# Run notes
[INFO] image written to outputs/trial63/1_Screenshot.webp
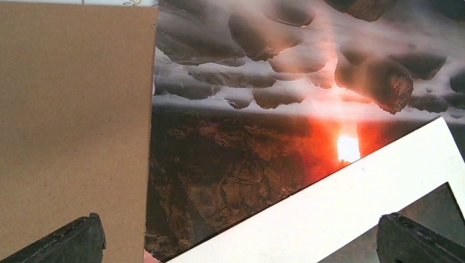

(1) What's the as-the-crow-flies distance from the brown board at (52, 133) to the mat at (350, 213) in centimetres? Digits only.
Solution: 21.4
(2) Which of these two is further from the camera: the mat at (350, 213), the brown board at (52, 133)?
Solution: mat
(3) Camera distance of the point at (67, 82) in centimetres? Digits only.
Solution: 18.8
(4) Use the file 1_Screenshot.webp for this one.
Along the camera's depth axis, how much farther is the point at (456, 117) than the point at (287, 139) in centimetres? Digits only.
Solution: 4.3
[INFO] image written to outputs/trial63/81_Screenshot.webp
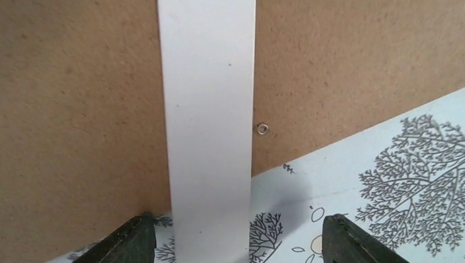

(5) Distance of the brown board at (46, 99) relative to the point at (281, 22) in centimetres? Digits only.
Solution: 6.8
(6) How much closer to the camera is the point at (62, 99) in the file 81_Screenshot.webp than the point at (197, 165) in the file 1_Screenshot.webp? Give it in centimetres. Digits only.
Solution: 12.0
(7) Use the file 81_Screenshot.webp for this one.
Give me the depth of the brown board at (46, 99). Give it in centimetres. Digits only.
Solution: 8.0
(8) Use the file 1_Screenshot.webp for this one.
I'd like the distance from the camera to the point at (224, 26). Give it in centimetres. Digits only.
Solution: 21.8
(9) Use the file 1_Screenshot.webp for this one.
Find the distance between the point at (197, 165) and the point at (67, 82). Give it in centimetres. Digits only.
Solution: 10.0
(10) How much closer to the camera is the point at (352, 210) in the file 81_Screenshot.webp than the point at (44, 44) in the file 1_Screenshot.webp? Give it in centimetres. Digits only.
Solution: 8.0
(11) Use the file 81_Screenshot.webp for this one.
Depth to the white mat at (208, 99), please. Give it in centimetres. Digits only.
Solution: 8.4
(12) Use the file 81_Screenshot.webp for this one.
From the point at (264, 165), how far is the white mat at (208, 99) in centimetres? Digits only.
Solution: 2.8
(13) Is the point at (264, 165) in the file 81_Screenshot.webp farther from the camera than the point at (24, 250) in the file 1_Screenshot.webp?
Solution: yes
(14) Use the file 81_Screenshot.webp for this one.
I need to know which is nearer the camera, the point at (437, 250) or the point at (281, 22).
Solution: point at (281, 22)
